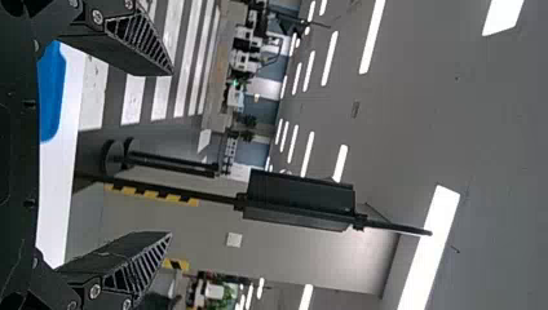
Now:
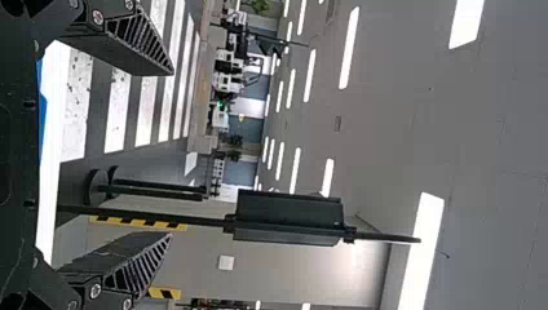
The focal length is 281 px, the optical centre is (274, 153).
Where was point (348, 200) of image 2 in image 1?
[360, 188]
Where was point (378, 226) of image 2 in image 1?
[388, 216]
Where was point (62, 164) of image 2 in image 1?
[80, 133]
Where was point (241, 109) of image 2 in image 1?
[256, 89]
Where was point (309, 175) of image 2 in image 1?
[321, 159]
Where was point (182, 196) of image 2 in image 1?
[195, 172]
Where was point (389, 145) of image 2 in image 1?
[407, 134]
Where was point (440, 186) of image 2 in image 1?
[456, 179]
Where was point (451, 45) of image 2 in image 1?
[485, 32]
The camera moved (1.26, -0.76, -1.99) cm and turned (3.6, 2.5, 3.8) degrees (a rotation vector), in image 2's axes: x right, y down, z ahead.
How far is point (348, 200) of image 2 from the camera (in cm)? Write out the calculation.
In image 1: (360, 188)
Lens distortion: small
Without the rotation = (360, 188) rotated by (-3.6, -2.5, -3.8) degrees = (350, 200)
Parallax in x = 350 - 348 = 2 px, too small to triangulate
Depth ≈ 359.9 cm
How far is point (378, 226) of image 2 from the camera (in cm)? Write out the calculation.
In image 1: (388, 216)
Lens distortion: small
Without the rotation = (388, 216) rotated by (-3.6, -2.5, -3.8) degrees = (380, 226)
Parallax in x = 380 - 378 = 2 px, too small to triangulate
Depth ≈ 283.1 cm
